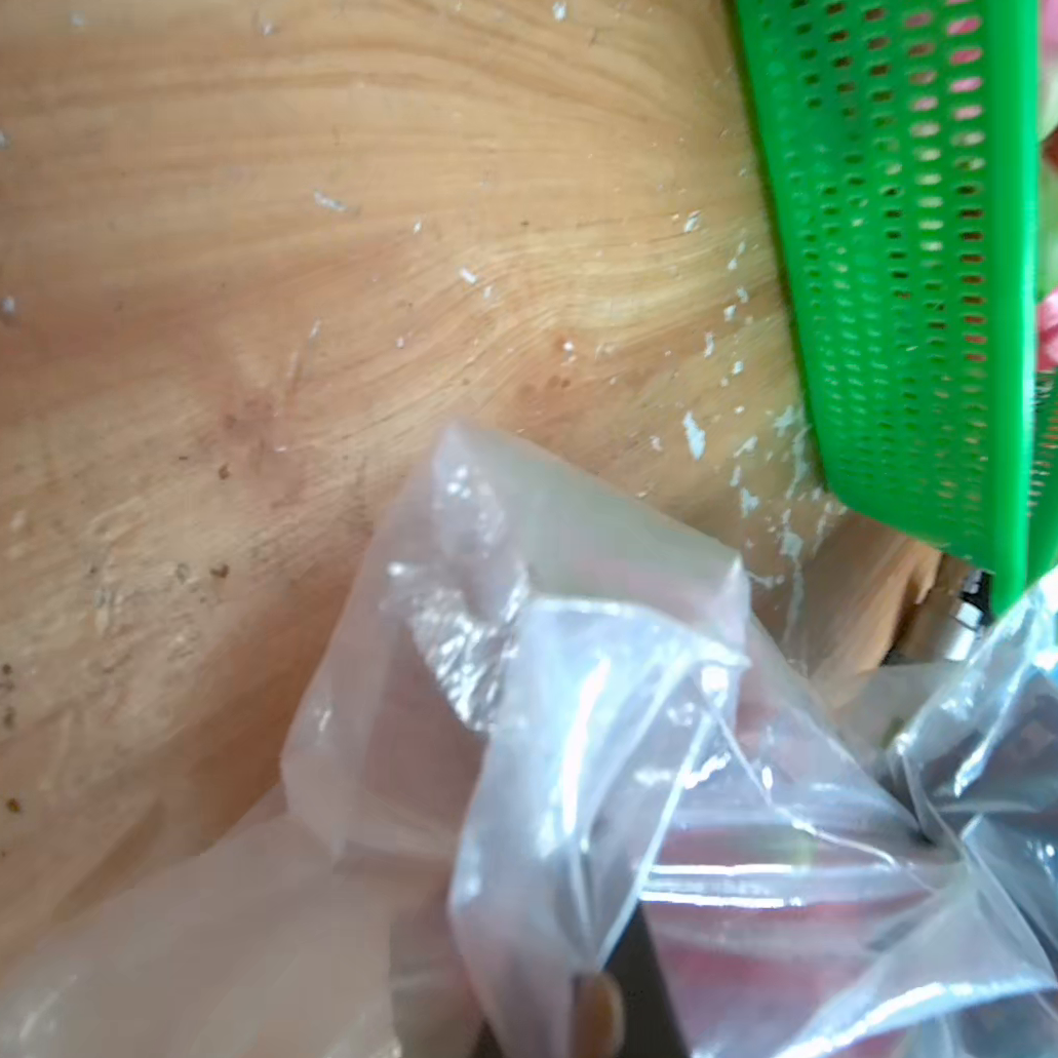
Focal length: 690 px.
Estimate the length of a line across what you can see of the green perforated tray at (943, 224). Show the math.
Real size ~ 9.1 cm
Edges: (783, 253), (1035, 208)
Size in the image = sqrt((1035 - 783)**2 + (253 - 208)**2) = 256 px
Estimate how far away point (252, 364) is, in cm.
14.2
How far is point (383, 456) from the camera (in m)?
0.17
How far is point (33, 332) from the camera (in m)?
0.12
